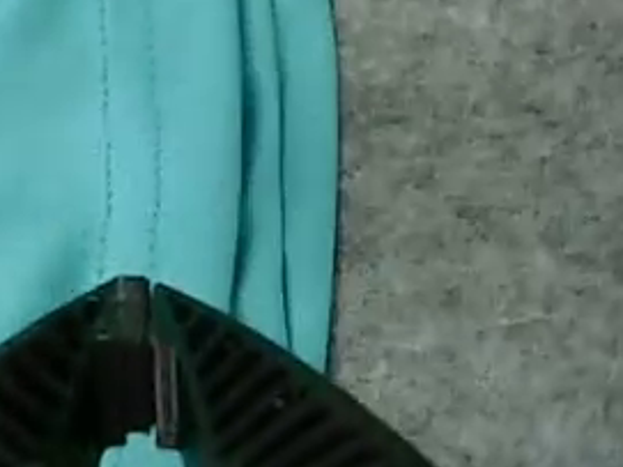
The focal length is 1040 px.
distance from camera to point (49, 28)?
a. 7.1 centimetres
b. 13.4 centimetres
b
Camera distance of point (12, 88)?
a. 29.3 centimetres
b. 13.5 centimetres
b
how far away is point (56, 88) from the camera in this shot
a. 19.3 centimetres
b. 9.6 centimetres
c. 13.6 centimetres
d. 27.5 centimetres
c
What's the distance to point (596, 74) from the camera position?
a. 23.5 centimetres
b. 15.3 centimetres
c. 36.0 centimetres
b
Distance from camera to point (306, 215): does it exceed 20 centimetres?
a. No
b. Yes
a
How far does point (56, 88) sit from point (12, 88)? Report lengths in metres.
0.006 metres
